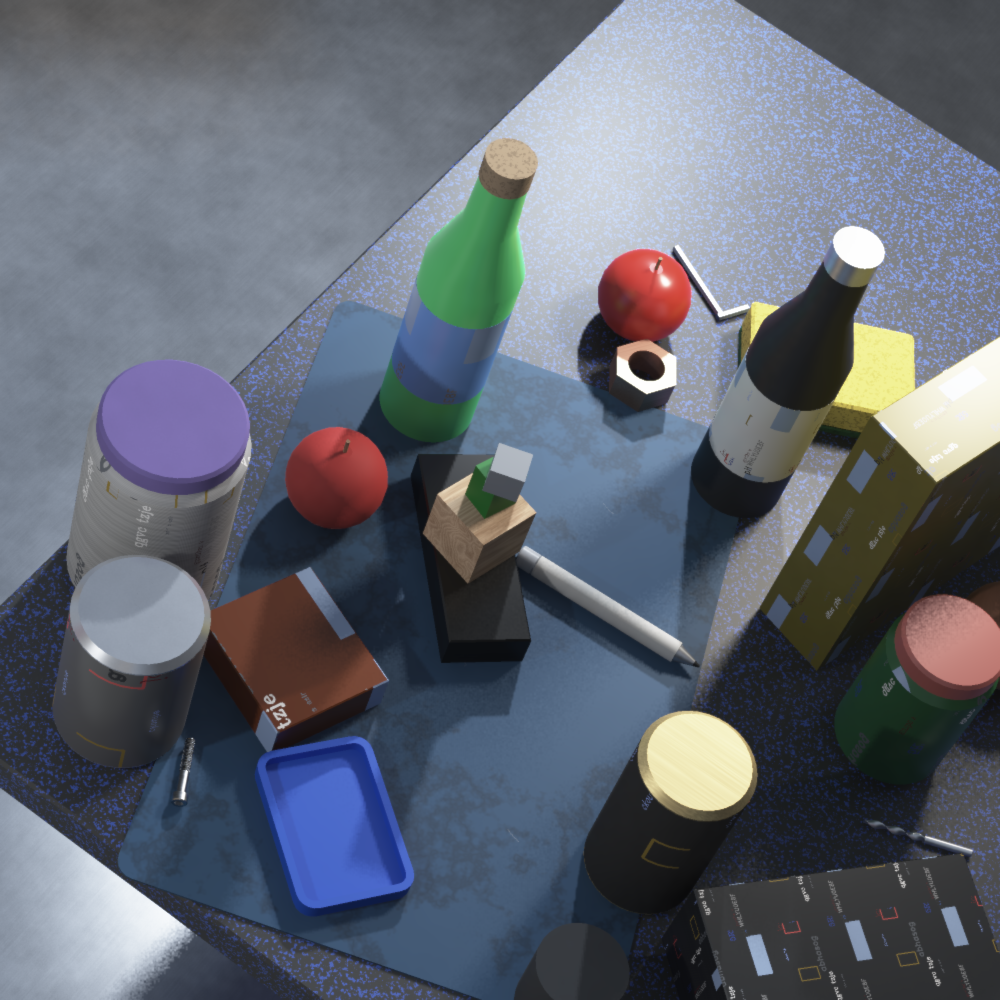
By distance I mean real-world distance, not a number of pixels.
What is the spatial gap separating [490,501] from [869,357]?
33.1cm

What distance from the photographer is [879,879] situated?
1441 millimetres

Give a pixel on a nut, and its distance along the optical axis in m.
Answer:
[645, 362], 1.682 m

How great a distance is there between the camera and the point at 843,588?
153.2 centimetres

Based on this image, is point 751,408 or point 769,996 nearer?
point 769,996

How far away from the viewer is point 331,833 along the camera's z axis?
1448 millimetres

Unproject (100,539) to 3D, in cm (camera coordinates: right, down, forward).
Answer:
(-21.9, 2.2, 143.9)

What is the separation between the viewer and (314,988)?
1.399m

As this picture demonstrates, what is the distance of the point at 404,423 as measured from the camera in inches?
63.35

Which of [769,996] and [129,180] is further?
[129,180]

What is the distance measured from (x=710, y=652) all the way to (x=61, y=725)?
0.396 m

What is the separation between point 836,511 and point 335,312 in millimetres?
357

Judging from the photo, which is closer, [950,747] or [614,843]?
[614,843]

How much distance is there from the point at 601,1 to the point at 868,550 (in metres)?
1.414

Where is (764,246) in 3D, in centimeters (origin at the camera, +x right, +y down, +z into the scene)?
(17.9, -17.2, 177.7)

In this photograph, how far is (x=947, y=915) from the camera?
1.438 metres

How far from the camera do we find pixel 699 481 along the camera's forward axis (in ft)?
5.376

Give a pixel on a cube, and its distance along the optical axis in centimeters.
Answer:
[475,533], 150.5 centimeters

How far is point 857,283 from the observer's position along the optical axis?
1.475 metres
